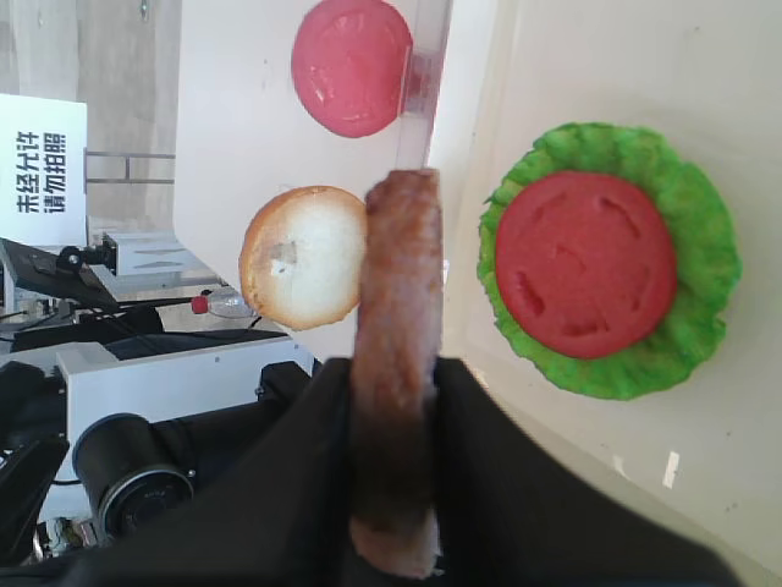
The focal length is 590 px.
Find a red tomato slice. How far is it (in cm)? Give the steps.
Location: (584, 245)
Endpoints: (586, 173), (586, 357)
Span in pixels = 357 − 173 = 184 px
Physical span ≈ 7.8 cm
Depth = focal length × physical span ÷ span in pixels = 590 × 7.8 ÷ 184 = 25.0 cm
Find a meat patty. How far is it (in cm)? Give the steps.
Location: (400, 306)
Endpoints: (352, 371), (431, 373)
Span in pixels = √((431 − 352)² + (373 − 371)²) = 79 px
Physical span ≈ 1.3 cm
Depth = focal length × physical span ÷ span in pixels = 590 × 1.3 ÷ 79 = 9.7 cm
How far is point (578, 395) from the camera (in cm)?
29.6
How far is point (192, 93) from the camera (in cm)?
66.4
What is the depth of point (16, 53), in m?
3.096
